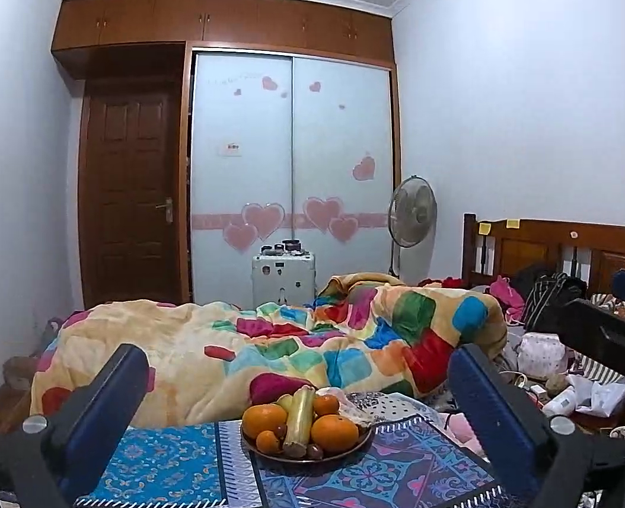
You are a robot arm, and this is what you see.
Find the distance between the wooden headboard located at <595, 247> and the camera. Roughly is fine. Approx. 4 ft.
Where in the image can you see the brown plate? <357, 447>
Relative to the camera, is the spot at pixel <240, 69> nearer than the spot at pixel <488, 257>? (yes/no) No.
